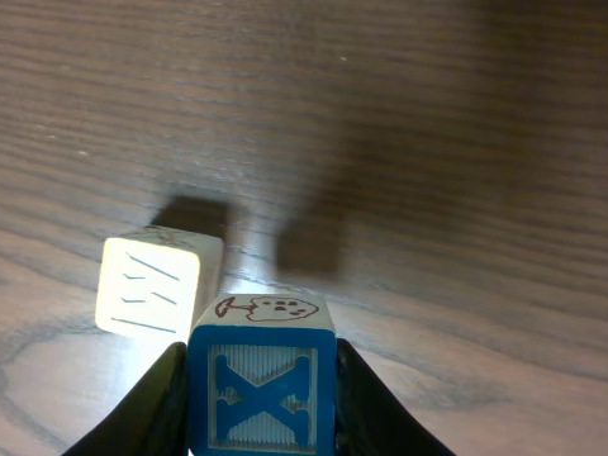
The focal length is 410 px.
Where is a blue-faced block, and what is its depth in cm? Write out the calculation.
Pixel: (261, 348)
Edges: (189, 374), (335, 374)
Apparent size = 335 - 189 = 146 px
True size ≈ 3.0 cm
Distance from the camera = focal length * true size / apparent size = 410 * 3.0 / 146 = 8.4 cm
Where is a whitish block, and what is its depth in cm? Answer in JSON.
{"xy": [160, 271], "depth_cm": 12.2}
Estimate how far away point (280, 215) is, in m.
0.14
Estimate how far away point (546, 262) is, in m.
0.13
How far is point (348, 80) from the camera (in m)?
0.14
